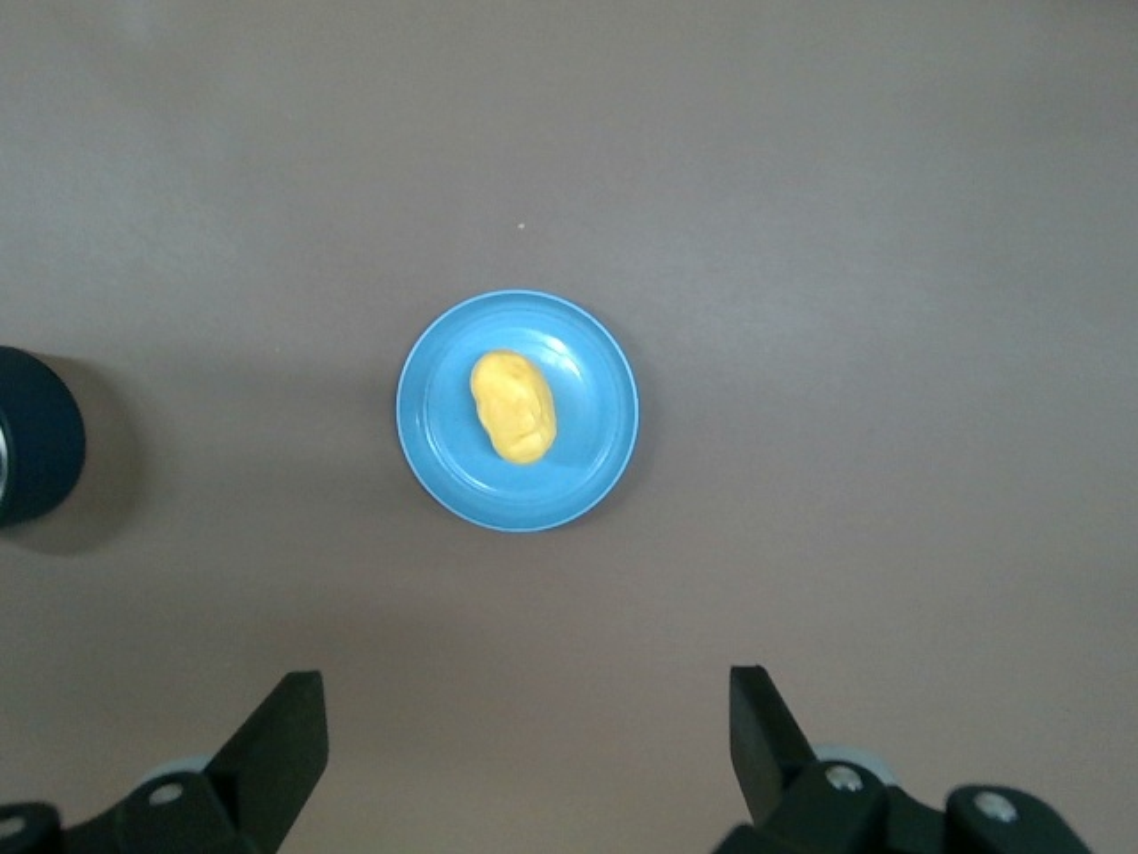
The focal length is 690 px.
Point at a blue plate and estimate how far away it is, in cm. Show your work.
Pixel: (495, 493)
Opposite edges: (517, 290), (517, 531)
Size in pixels = 531 - 290 = 241 px
Physical size ~ 19.8 cm
Depth = focal length * physical size / size in pixels = 690 * 19.8 / 241 = 56.7 cm
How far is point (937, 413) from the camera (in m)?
0.567
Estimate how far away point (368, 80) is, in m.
0.552
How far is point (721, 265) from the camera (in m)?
0.560
